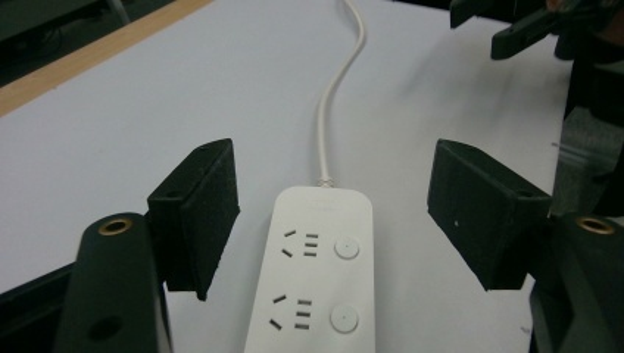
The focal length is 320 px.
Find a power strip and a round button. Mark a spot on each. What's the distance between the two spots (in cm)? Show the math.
Power strip: pixel (312, 316), depth ~ 17.7 cm
Round button: pixel (343, 318), depth ~ 17.5 cm
Gap across the image ~ 1.7 cm
Depth gap = 17.7 - 17.5 = 0.2 cm
Total distance = sqrt(gap across the image**2 + depth gap**2) = sqrt(1.7**2 + 0.2**2) = 1.7 cm
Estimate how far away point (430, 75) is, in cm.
37.1
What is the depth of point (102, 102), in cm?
36.0
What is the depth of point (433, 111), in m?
0.330
